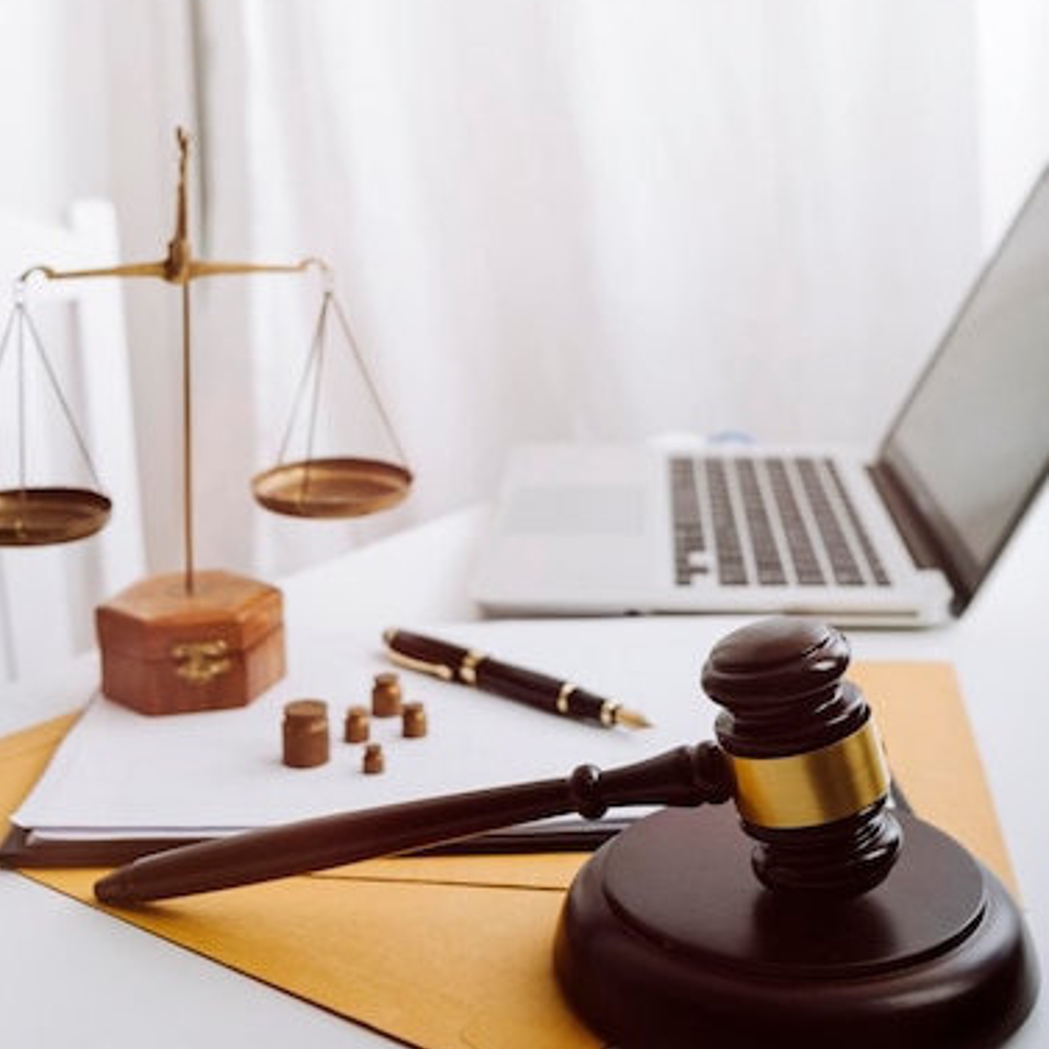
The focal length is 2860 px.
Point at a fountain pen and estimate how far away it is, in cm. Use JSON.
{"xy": [507, 680], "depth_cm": 102.2}
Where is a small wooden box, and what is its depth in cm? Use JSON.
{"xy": [190, 641], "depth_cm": 101.3}
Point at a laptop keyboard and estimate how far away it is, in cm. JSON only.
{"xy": [769, 524], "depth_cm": 127.2}
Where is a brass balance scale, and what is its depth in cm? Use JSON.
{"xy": [187, 605], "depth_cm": 102.8}
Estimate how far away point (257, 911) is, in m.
0.875
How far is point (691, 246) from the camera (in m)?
1.717
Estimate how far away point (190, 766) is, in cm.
96.4
